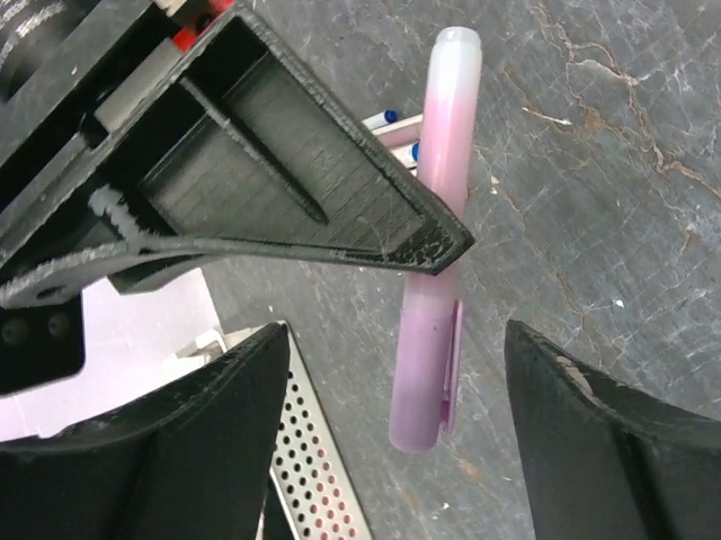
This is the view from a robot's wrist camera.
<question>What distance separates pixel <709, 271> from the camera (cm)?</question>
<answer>23.4 centimetres.</answer>
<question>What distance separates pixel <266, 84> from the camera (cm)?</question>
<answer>12.9 centimetres.</answer>
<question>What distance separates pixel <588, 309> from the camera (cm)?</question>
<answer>28.8 centimetres.</answer>
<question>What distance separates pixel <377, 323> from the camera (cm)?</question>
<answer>44.0 centimetres.</answer>
